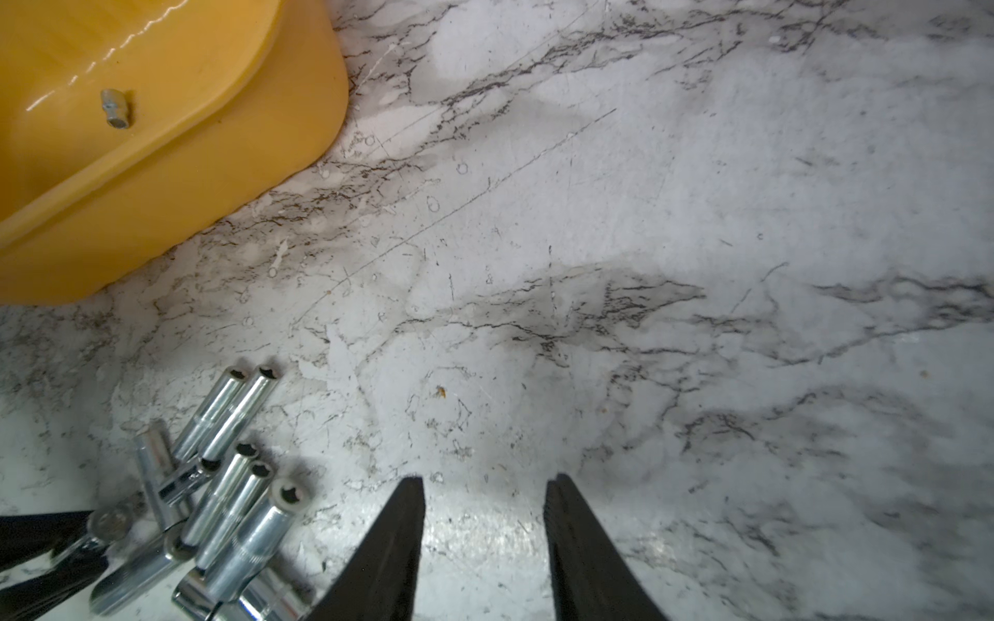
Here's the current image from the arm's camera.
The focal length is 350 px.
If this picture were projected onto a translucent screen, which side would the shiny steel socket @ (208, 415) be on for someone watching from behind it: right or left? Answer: Right.
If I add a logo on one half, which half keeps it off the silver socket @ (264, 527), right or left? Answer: Right.
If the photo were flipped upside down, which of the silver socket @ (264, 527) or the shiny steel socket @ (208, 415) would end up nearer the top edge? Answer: The silver socket.
